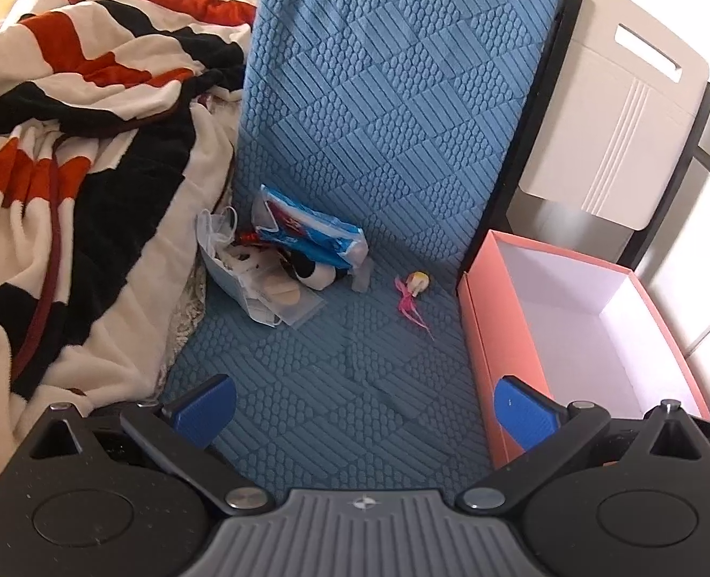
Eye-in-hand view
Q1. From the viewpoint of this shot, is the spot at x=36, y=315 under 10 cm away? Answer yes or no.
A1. No.

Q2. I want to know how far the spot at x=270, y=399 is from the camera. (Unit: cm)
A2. 42 cm.

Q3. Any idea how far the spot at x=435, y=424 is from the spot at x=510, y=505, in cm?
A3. 41 cm.

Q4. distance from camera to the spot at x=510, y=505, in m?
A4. 0.06 m.

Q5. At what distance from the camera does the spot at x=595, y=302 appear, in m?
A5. 0.64 m.

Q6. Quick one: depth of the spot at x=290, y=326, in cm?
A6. 49 cm.

